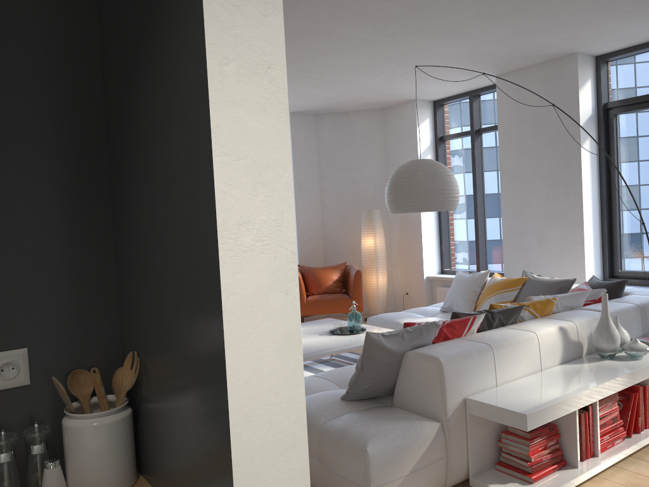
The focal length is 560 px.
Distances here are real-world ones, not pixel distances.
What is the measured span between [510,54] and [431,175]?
2.20 m

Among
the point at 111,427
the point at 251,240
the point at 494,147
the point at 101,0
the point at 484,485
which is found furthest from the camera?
the point at 494,147

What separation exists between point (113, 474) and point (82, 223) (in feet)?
1.90

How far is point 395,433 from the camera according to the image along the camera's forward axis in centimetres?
266

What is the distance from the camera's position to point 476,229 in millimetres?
7315

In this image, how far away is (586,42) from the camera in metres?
5.39

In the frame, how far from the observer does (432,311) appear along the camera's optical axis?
5863 mm

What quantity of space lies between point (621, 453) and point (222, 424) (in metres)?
2.93

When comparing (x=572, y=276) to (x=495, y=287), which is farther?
(x=572, y=276)

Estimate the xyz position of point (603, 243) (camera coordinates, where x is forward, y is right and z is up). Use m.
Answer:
(5.98, 2.96, 0.00)

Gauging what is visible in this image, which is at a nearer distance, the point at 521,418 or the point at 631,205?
the point at 521,418

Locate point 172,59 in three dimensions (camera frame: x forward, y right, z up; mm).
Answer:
(1008, -272, 330)

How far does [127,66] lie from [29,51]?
264 millimetres

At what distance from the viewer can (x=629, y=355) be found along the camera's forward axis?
11.2 feet

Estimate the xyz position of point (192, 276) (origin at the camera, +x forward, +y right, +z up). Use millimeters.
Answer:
(1004, -236, -59)

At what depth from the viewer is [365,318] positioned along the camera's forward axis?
7.96 m

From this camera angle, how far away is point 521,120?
6281 mm

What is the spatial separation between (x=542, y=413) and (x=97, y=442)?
213 cm

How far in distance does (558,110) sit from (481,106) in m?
1.47

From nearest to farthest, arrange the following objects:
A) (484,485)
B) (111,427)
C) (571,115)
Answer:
(111,427), (484,485), (571,115)

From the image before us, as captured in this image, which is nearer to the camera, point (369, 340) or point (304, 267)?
point (369, 340)

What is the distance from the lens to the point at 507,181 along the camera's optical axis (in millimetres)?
6484

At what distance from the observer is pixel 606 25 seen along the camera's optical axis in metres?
4.91
